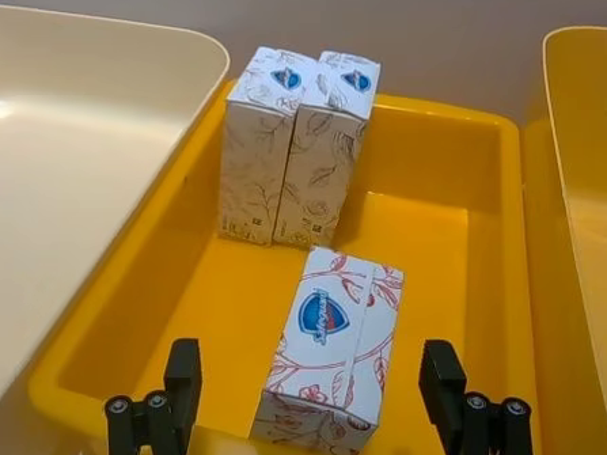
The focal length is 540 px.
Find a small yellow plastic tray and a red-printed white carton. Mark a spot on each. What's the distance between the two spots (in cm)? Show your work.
Small yellow plastic tray: pixel (432, 230), depth: about 34.7 cm
Red-printed white carton: pixel (329, 347), depth: about 16.4 cm
Offset in the image plane: about 9.4 cm
Depth offset = 34.7 - 16.4 = 18.3 cm
Straight-line distance = sqrt(offset in the image plane^2 + depth offset^2) = sqrt(9.4^2 + 18.3^2) = 20.6 cm
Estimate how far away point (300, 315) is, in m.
0.17
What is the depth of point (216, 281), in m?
0.31
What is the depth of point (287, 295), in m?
0.31
